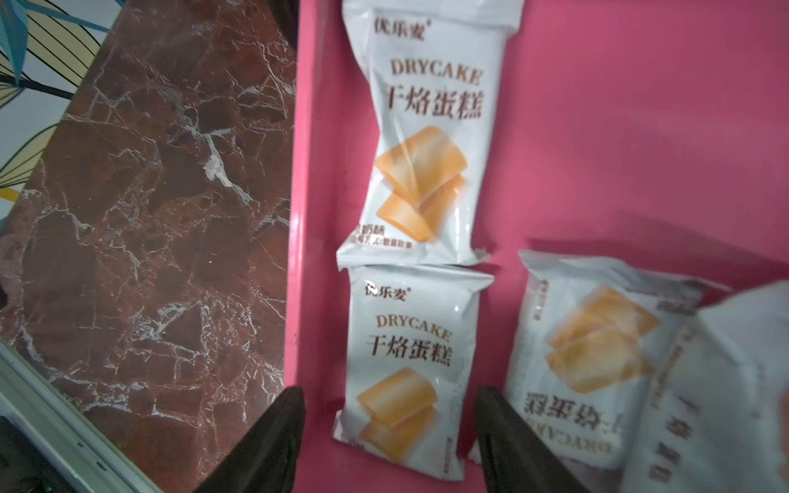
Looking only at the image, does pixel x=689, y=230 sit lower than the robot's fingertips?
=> No.
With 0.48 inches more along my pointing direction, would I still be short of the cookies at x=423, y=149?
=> Yes.
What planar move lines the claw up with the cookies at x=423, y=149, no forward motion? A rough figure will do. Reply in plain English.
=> That's 0 inches to the right and 3 inches up.
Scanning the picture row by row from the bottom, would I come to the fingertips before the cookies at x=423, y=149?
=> Yes.
